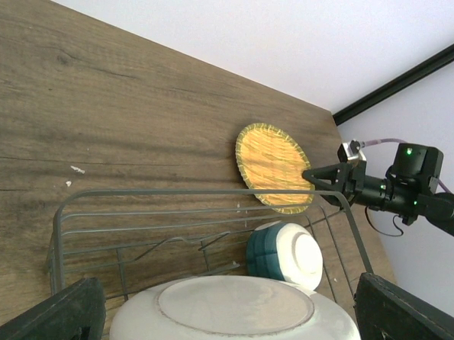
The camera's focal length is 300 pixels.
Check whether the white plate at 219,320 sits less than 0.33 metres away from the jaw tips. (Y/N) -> Y
